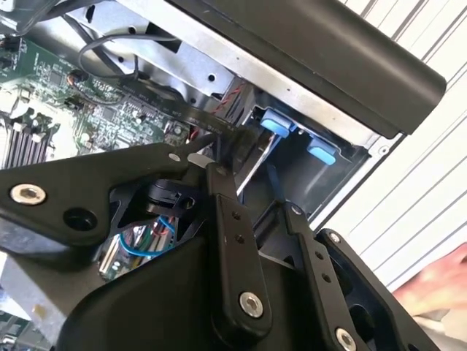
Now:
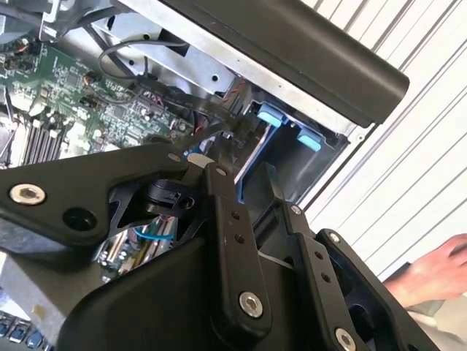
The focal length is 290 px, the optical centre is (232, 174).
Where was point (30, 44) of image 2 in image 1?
[6, 39]
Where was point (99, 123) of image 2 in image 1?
[87, 126]
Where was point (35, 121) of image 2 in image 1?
[16, 124]
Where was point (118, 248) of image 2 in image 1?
[111, 259]
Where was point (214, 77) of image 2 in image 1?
[211, 77]
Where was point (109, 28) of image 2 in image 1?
[89, 20]
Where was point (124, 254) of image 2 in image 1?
[117, 264]
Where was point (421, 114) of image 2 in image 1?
[440, 115]
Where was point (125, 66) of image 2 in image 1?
[114, 64]
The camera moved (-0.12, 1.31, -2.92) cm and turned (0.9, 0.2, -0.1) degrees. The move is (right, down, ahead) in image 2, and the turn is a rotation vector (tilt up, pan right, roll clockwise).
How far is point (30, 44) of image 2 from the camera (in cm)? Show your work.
Same point in image 1: (6, 39)
Lens distortion: small
With the camera's turn undone = (6, 39) rotated by (-0.9, -0.2, 0.1) degrees = (6, 44)
Parallax in x = 6 - 30 = -24 px
Pixels from centre = 6 - 232 = -226 px
Depth = (focal length × move right - pixels from centre × move ahead) / parallax = (290 × (-0.12) - (-226) × (-2.92)) / (-24) = (-34.8 - 659.92) / (-24) = -694.72 / (-24) = 28.9 cm
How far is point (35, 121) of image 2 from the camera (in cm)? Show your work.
Same point in image 1: (16, 124)
Lens distortion: small
With the camera's turn undone = (16, 124) rotated by (-0.9, -0.2, 0.1) degrees = (15, 128)
Parallax in x = 15 - 35 = -20 px
Pixels from centre = 15 - 232 = -217 px
Depth = (focal length × move right - pixels from centre × move ahead) / parallax = (290 × (-0.12) - (-217) × (-2.92)) / (-20) = (-34.8 - 633.64) / (-20) = -668.44 / (-20) = 33.4 cm
